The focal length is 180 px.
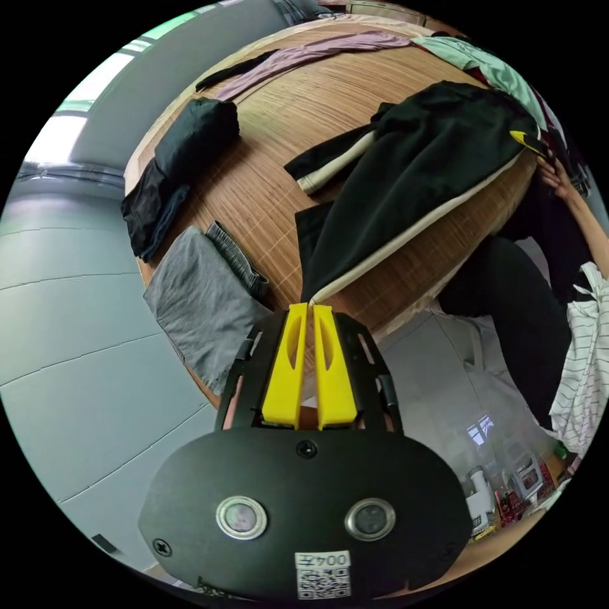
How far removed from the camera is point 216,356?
395 mm

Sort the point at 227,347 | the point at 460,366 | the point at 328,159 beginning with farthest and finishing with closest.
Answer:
the point at 460,366
the point at 227,347
the point at 328,159

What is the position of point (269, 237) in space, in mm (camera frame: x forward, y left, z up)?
(370, 80, 158)

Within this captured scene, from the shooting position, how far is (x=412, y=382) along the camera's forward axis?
2.972 feet

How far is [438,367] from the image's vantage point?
2.793 ft

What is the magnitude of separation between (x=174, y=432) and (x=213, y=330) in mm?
855

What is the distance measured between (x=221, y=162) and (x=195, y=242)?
0.280 meters

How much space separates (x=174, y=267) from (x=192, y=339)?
0.635ft

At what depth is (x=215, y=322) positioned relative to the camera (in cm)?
39.2

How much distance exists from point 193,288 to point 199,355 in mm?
171

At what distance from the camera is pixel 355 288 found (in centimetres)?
32.9

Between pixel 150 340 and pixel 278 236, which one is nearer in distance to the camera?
pixel 278 236

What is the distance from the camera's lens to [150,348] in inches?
35.66

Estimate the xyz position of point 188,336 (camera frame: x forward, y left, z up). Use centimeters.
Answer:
(40.7, 30.9, -7.0)

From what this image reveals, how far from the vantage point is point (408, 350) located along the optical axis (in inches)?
35.88

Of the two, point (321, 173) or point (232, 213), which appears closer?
point (321, 173)

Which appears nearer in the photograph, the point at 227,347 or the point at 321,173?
the point at 321,173

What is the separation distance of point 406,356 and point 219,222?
107.6 cm

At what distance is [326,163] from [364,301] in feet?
0.934

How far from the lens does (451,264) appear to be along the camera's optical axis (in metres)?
0.266

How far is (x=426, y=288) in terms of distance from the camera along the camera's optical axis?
0.947 feet

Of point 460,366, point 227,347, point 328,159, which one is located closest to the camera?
point 328,159

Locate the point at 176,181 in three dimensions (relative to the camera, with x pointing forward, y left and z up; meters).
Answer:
(0.366, 0.391, 0.386)
